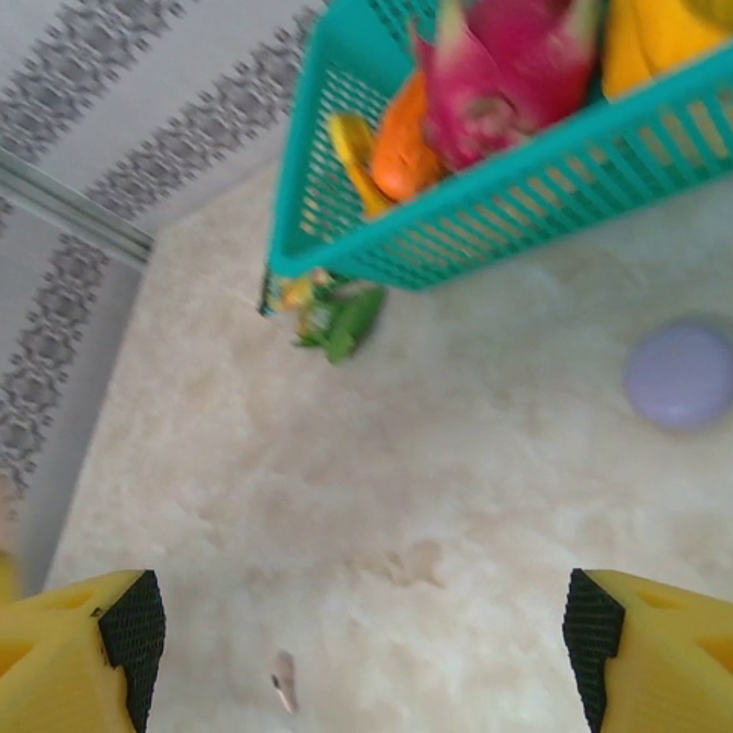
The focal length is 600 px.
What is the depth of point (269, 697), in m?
0.38
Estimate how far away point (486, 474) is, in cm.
33.9
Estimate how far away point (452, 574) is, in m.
0.33
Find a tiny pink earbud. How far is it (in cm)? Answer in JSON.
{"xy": [283, 680], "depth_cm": 37.0}
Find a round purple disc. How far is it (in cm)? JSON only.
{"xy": [684, 374], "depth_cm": 26.5}
